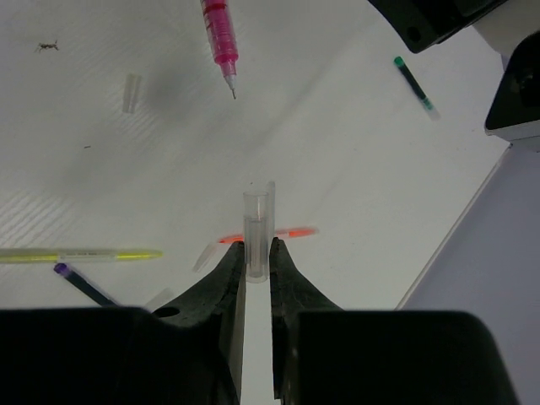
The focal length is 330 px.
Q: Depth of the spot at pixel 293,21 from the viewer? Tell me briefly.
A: The z-distance from the camera to the spot at pixel 293,21 is 36.2 cm.
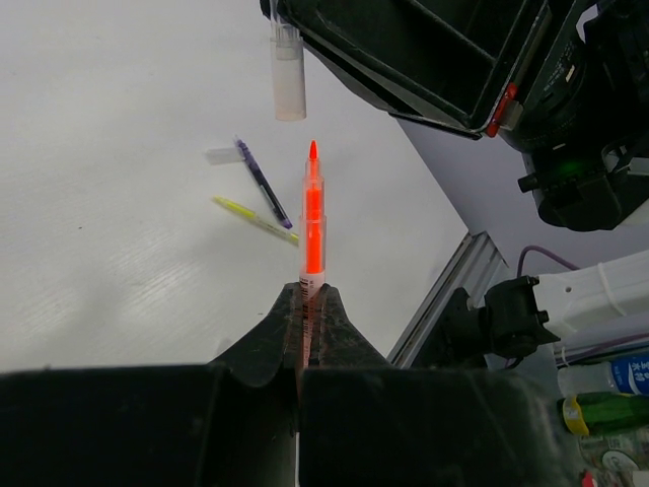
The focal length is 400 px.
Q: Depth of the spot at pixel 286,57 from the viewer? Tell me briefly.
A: The z-distance from the camera to the spot at pixel 286,57 is 11.5 cm.
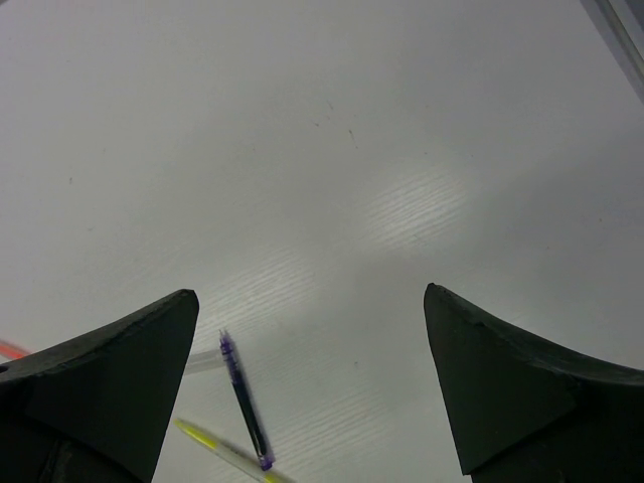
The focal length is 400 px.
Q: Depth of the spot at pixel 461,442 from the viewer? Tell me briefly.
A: The z-distance from the camera to the spot at pixel 461,442 is 11.2 cm.
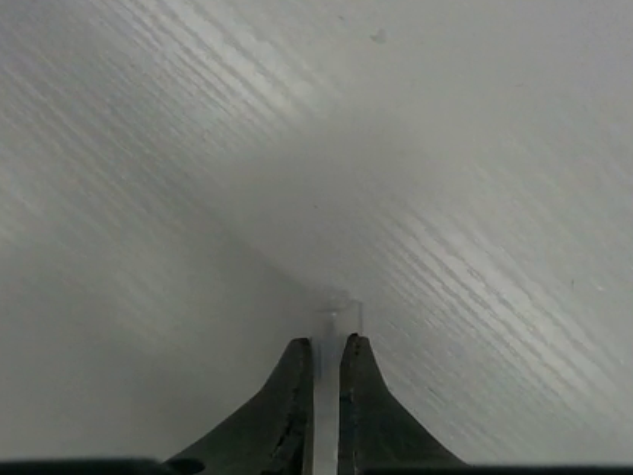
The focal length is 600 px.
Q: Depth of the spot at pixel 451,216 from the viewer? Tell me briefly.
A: The z-distance from the camera to the spot at pixel 451,216 is 15.2 cm.
